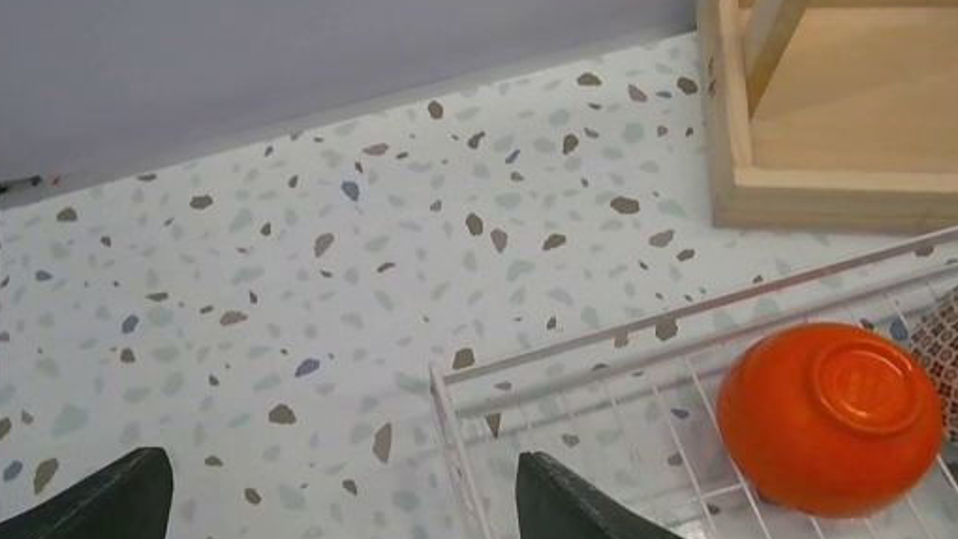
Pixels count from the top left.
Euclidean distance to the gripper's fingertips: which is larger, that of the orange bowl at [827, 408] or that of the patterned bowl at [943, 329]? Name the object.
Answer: The patterned bowl
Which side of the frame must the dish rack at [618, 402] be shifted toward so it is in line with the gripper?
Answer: Left
